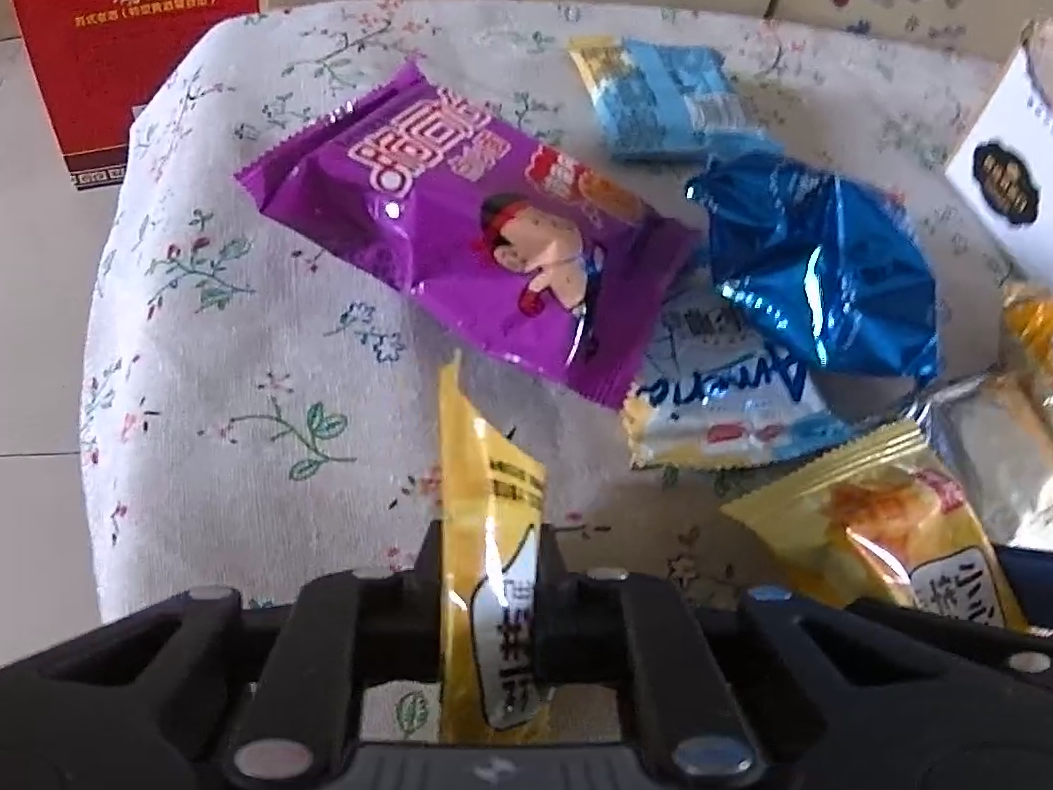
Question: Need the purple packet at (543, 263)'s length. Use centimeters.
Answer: approx. 10.4 centimeters

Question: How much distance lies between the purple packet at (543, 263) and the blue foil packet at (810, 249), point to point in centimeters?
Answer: approx. 6.9 centimeters

